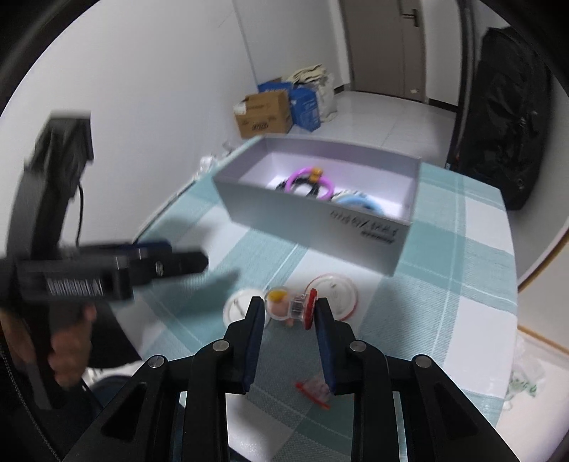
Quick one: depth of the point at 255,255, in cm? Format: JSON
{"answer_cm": 20.6}
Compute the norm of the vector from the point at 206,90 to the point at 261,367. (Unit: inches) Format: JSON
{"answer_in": 46.5}
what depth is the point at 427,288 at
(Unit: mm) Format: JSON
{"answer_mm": 152}
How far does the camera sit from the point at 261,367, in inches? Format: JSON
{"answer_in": 5.5}
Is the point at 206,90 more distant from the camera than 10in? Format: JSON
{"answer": true}
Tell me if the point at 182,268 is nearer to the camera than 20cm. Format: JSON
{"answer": true}
